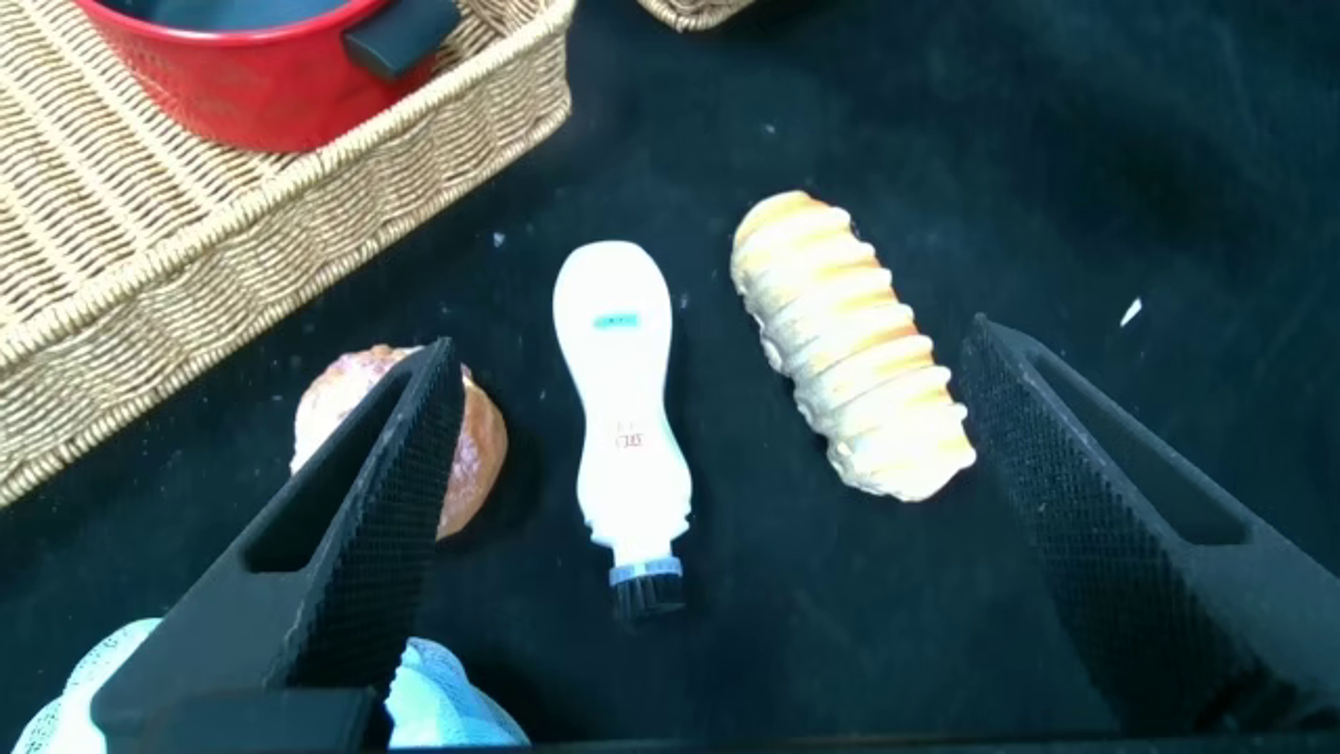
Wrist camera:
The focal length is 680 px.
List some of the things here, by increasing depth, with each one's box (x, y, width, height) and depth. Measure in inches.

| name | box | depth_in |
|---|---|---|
| light blue cloth | [15, 620, 515, 134] | 7.0 |
| round brown bread bun | [291, 346, 216, 194] | 9.4 |
| white plastic bottle | [553, 241, 138, 377] | 10.7 |
| red pot | [73, 0, 386, 151] | 11.0 |
| spiral cream bread roll | [731, 191, 245, 312] | 11.0 |
| wicker basket | [0, 0, 576, 505] | 11.2 |

